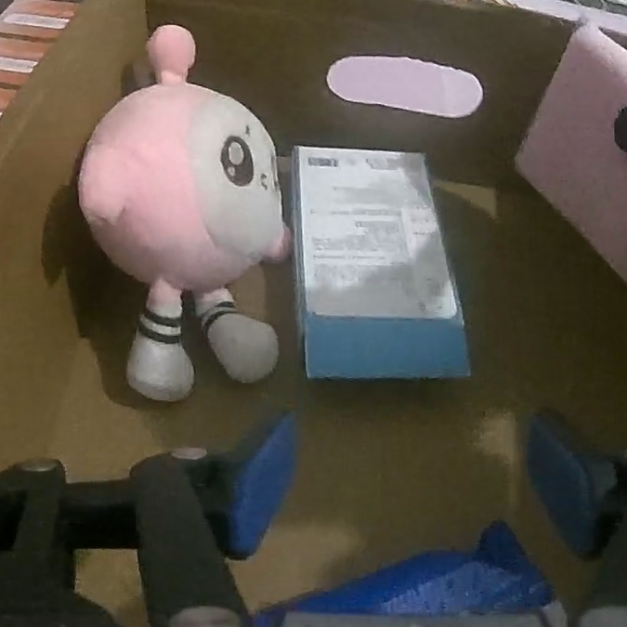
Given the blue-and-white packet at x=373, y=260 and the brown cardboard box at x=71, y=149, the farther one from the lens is the blue-and-white packet.
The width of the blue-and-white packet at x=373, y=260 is 2.8 inches.
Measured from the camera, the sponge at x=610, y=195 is 11.0 inches away.
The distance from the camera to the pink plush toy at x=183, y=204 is 9.7 inches.
